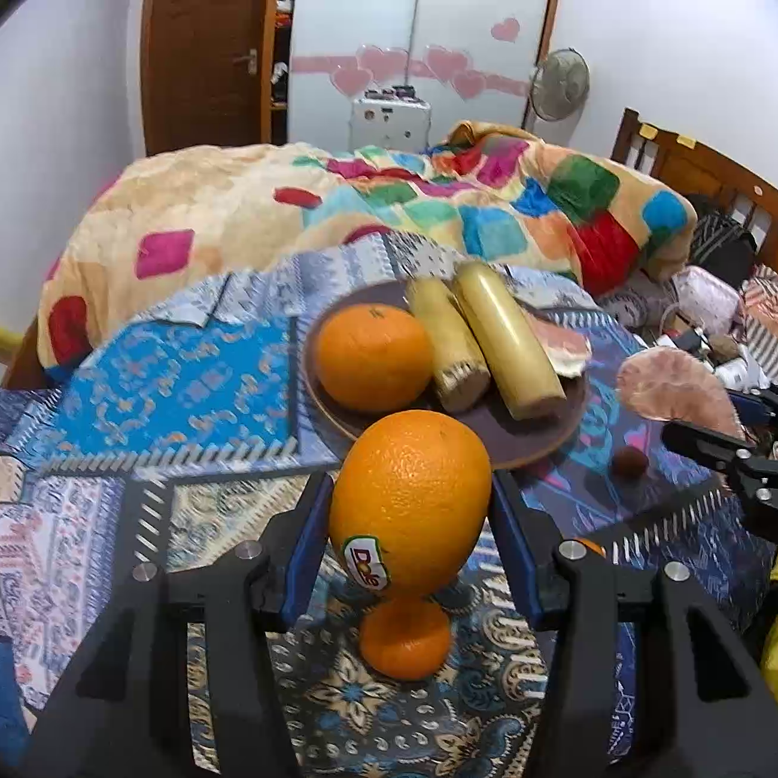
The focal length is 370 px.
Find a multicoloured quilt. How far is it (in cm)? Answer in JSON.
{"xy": [186, 217], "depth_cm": 44.5}
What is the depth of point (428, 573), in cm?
9.1
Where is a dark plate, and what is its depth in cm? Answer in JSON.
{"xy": [515, 444], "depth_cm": 20.2}
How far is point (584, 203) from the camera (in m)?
0.606
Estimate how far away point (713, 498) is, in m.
0.195
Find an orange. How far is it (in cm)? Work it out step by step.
Pixel: (375, 352)
Endpoints: (315, 358), (432, 358)
Span in the image = 432 - 315 = 117 px
Physical span ≈ 6.4 cm
Distance = focal length × physical span / span in the image = 370 × 6.4 / 117 = 20.2 cm
